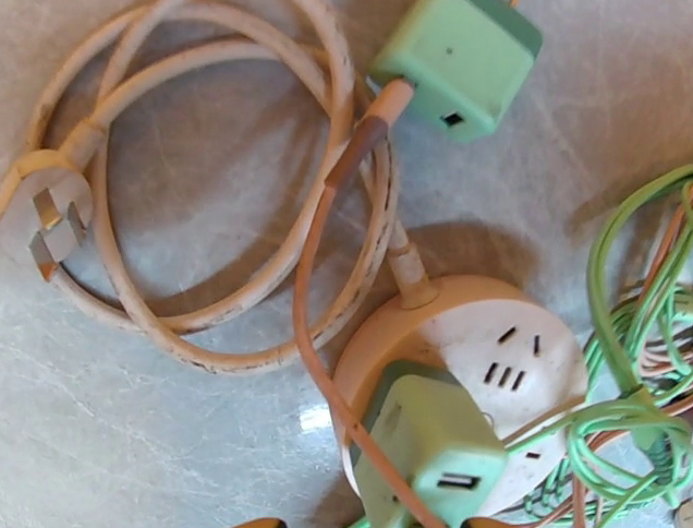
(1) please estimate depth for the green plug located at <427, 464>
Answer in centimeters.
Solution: about 9.7 cm
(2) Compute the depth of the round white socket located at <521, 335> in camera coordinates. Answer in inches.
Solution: about 5.7 in
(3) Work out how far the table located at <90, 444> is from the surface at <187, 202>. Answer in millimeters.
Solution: about 114 mm
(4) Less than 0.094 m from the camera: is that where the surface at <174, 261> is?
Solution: no
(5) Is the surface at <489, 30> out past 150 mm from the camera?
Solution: no
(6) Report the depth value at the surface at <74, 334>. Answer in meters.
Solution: about 0.152 m
